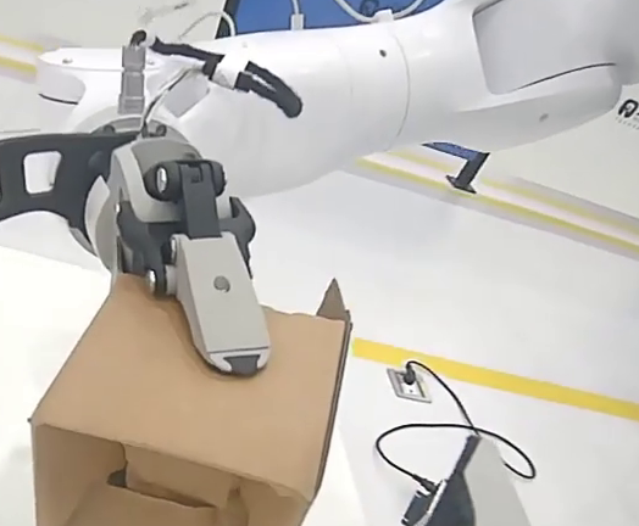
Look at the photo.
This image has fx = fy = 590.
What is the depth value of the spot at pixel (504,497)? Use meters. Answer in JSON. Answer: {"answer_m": 0.108}
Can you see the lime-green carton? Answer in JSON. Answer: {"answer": false}
